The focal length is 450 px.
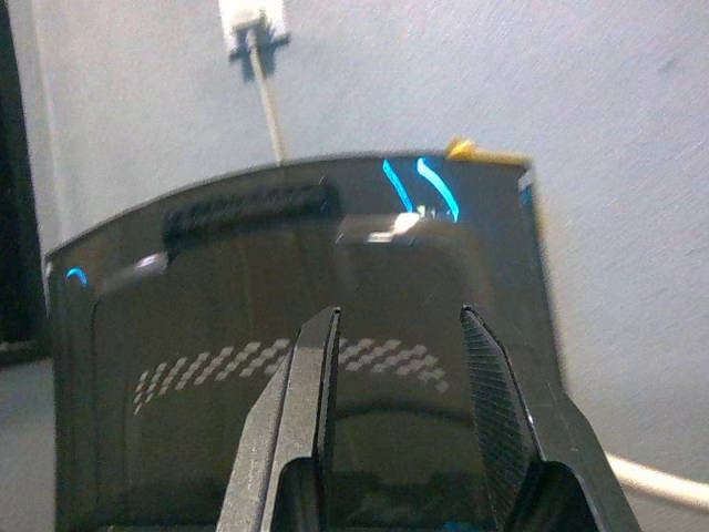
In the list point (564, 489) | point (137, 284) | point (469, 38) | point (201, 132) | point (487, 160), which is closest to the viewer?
point (564, 489)

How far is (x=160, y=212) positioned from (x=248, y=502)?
1.274 feet

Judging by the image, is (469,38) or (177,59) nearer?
(469,38)

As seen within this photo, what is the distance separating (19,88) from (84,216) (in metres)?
0.21

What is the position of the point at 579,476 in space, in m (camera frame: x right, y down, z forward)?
(0.032, 0.031, 0.065)

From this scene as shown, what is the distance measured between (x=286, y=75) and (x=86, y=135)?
0.32 m

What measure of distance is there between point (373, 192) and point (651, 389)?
356 millimetres

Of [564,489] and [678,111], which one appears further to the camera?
[678,111]

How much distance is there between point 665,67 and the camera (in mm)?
463

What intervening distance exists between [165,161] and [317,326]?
601 mm

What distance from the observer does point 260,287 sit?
374mm

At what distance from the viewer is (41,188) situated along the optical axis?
0.66 metres

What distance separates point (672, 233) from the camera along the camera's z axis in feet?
1.50

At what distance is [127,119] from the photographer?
635mm

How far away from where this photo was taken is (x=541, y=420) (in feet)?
0.24

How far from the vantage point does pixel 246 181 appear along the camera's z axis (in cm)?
38.0

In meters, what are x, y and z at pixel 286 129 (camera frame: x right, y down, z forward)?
(-0.090, -0.166, 0.567)

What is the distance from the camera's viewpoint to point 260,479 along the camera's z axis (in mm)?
66

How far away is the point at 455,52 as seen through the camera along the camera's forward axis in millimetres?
514

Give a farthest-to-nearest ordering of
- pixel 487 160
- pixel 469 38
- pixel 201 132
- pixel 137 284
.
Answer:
pixel 201 132
pixel 469 38
pixel 137 284
pixel 487 160

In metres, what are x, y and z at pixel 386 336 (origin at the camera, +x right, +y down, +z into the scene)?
(0.022, 0.058, 0.343)

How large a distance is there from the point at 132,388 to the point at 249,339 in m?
0.13

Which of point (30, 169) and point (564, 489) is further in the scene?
point (30, 169)
